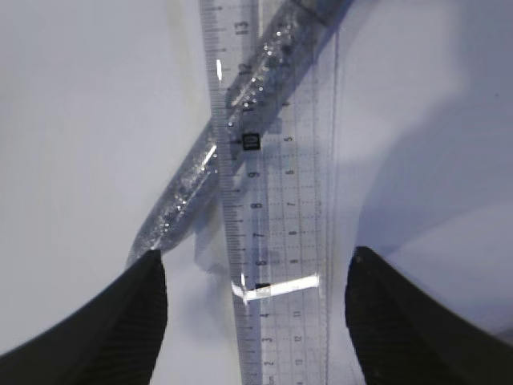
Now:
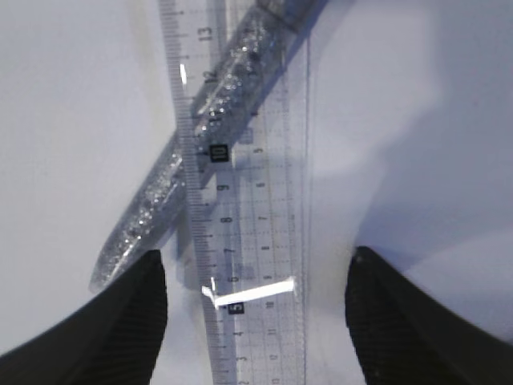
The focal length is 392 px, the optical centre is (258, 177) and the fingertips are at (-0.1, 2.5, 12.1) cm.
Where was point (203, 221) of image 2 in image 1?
[234, 207]
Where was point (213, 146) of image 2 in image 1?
[245, 135]
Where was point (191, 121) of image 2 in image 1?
[226, 111]
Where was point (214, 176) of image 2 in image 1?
[245, 163]
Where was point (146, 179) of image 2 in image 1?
[181, 166]
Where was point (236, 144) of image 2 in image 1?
[267, 134]
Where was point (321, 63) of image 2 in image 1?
[348, 55]
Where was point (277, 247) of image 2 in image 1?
[304, 232]
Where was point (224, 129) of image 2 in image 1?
[257, 119]
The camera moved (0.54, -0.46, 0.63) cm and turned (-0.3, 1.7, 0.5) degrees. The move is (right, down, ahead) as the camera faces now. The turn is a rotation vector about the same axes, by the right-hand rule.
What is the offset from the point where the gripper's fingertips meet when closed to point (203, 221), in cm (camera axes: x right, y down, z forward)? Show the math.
In image 1: (234, 207)
Lens distortion: small
With the camera's turn undone = (234, 207) rotated by (0.3, -1.7, -0.5) degrees = (223, 205)
Parallax in x = 223 − 203 = 20 px
Pixels from centre = 223 − 258 = -35 px
Depth = (focal length × move right − pixels from centre × move ahead) / parallax = (392 × 0.54 − (-35) × 0.63) / 20 = (211.68 − (-22.05)) / 20 = 233.73 / 20 = 11.7 cm
Right of the camera = (x − centre x) × depth / focal length = (203 − 258) × 11.7 / 392 = -1.6 cm
Down from the camera = (y − centre y) × depth / focal length = (221 − 177) × 11.7 / 392 = 1.3 cm
Offset = (right, down, depth) − fingertips = (-1.6, 1.3, 11.7) − (-0.1, 2.5, 12.1) = (-1.5, -1.2, -0.4) cm
Between the fingers? maybe
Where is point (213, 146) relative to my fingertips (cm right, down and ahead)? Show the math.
In image 1: (245, 135)
Lens distortion: small
With the camera's turn undone = (245, 135) rotated by (0.3, -1.7, -0.5) degrees = (233, 133)
Parallax in x = 233 − 213 = 20 px
Pixels from centre = 233 − 258 = -25 px
Depth = (focal length × move right − pixels from centre × move ahead) / parallax = (392 × 0.54 − (-25) × 0.63) / 20 = (211.68 − (-15.75)) / 20 = 227.43 / 20 = 11.4 cm
Right of the camera = (x − centre x) × depth / focal length = (213 − 258) × 11.4 / 392 = -1.3 cm
Down from the camera = (y − centre y) × depth / focal length = (146 − 177) × 11.4 / 392 = -0.9 cm
Offset = (right, down, depth) − fingertips = (-1.3, -0.9, 11.4) − (-0.1, 2.5, 12.1) = (-1.2, -3.4, -0.7) cm
Between the fingers? no
